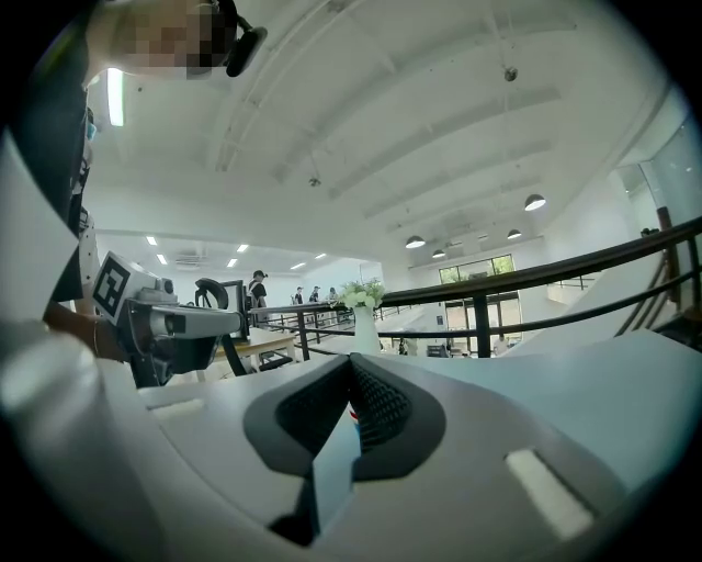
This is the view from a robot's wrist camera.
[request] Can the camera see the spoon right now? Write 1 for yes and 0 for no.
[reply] 0
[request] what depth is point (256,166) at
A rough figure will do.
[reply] 250 cm or so.
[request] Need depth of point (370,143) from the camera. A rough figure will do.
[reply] Point (370,143) sits about 264 cm away.
